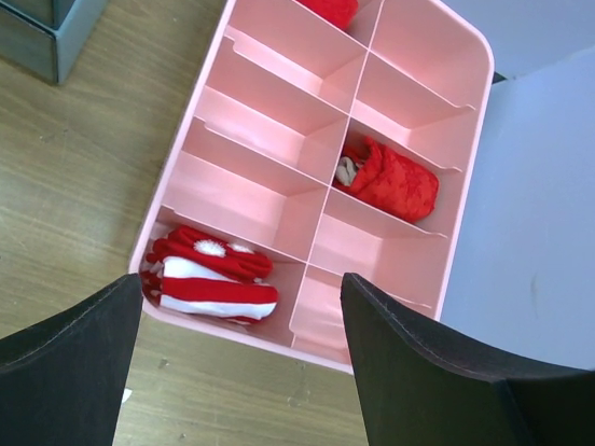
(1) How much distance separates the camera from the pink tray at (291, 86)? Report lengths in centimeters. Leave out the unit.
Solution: 31.0
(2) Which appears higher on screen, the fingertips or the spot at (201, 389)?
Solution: the fingertips
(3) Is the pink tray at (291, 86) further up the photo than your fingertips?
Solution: yes
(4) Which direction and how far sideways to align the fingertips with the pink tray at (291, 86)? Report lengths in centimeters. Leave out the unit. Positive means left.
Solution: -3.3
